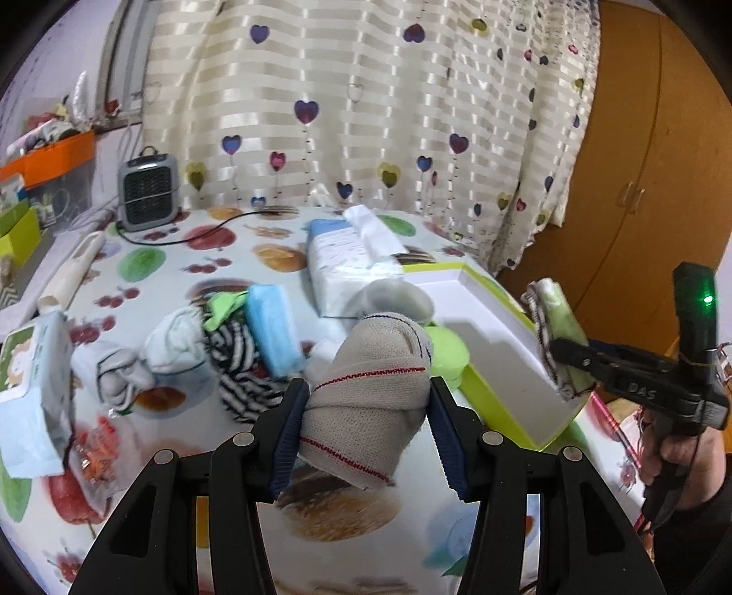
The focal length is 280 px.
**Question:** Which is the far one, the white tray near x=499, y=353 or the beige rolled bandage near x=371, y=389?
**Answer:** The white tray

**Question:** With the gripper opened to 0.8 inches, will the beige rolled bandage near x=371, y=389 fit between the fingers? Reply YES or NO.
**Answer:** NO

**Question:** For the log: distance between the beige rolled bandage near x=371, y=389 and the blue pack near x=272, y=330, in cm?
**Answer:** 16 centimetres

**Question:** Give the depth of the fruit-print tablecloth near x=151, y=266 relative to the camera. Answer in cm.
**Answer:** 31 centimetres

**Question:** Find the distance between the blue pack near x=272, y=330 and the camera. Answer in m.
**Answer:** 0.23 metres

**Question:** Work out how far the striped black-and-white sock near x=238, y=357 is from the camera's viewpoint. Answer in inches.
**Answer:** 8 inches

